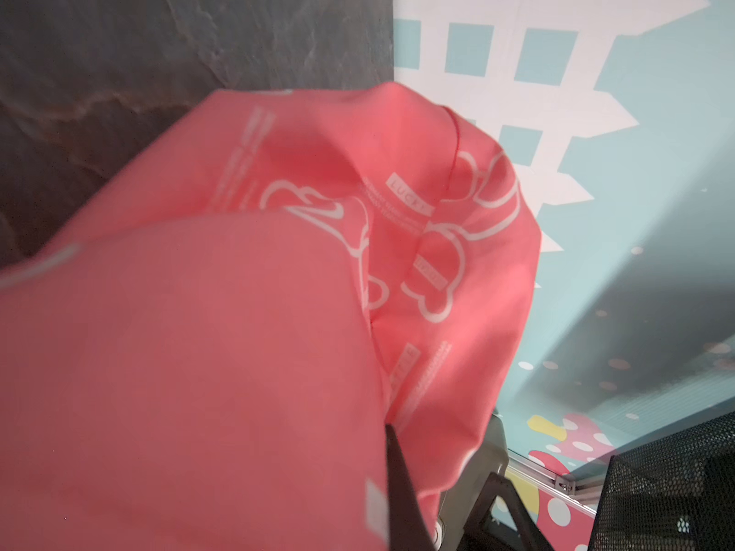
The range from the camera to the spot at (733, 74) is 17.0 centimetres.
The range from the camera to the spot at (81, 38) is 6.6 centimetres.
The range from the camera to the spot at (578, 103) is 21.2 centimetres.
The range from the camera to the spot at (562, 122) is 22.4 centimetres.
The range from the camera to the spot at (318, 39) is 13.0 centimetres.
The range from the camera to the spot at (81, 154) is 7.3 centimetres.
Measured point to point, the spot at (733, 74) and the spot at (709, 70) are 1.2 centimetres apart.
